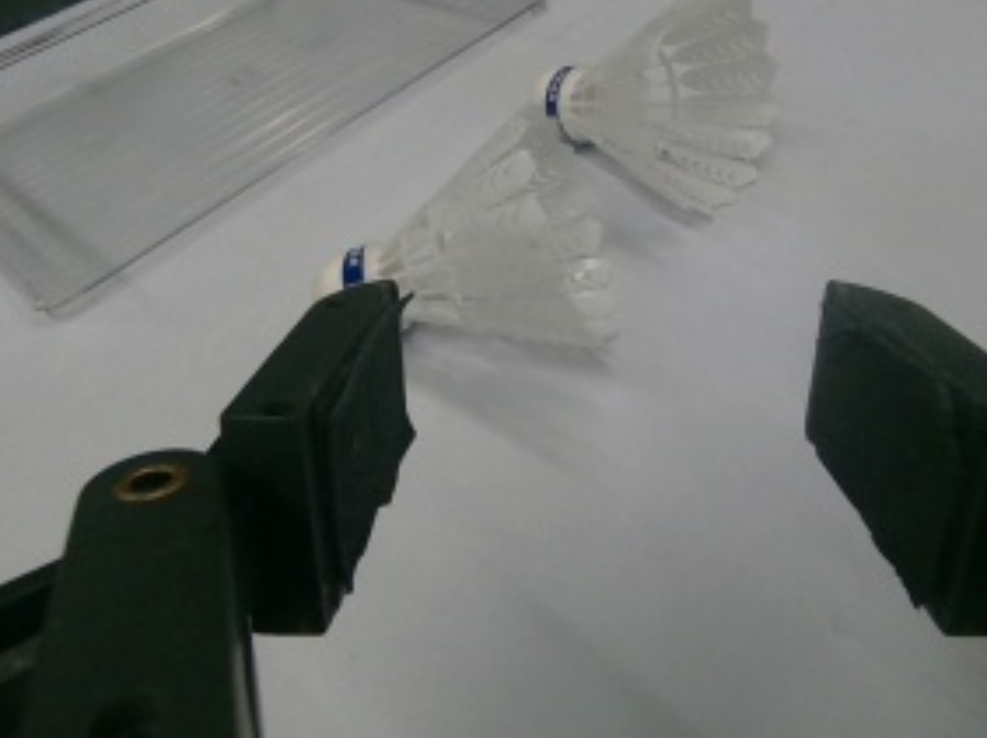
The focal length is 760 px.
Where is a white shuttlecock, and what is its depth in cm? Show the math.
Pixel: (670, 106)
Edges: (636, 36), (731, 202)
Size in pixels = √((731 − 636)² + (202 − 36)²) = 191 px
Physical size ≈ 5.9 cm
Depth = focal length × physical size / size in pixels = 760 × 5.9 / 191 = 23.5 cm
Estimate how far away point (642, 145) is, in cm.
24.8
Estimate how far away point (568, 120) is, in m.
0.254
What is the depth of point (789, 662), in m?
0.141
